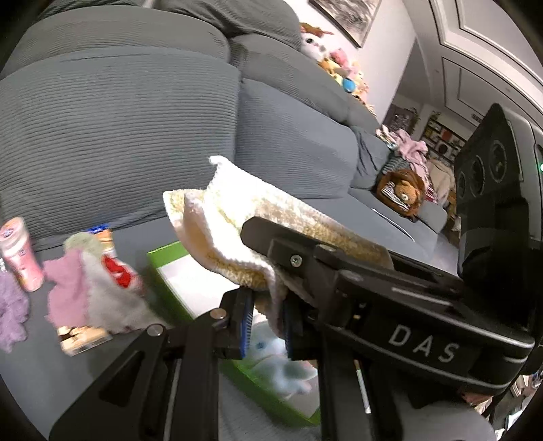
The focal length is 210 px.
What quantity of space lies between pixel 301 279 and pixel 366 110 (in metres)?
1.461

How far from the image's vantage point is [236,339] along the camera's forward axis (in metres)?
0.065

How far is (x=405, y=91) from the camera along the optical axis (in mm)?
3104

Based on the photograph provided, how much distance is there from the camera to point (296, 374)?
16.5cm

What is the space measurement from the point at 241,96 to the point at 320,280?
52.7cm

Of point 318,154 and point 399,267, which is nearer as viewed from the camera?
point 399,267

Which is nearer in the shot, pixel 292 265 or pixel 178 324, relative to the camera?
pixel 292 265

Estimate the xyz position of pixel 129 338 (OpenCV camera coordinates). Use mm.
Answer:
(-178, 147, 185)

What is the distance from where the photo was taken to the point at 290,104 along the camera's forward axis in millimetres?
549

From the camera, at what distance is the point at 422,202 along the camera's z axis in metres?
1.059

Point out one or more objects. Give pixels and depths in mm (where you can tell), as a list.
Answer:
- grey-white cloth (112, 305): 190 mm
- pink tube (21, 259)
- grey-blue ribbed sofa (112, 135): 242 mm
- small packet (81, 337)
- pink cloth (66, 291)

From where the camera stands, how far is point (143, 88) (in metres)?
0.251

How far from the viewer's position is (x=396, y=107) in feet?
10.801

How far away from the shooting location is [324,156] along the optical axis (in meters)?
0.702

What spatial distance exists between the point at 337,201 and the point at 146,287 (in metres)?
0.760

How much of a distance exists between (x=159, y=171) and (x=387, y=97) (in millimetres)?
2057

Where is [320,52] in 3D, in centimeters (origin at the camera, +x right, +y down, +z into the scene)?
(22.7, -76.7, 68.9)
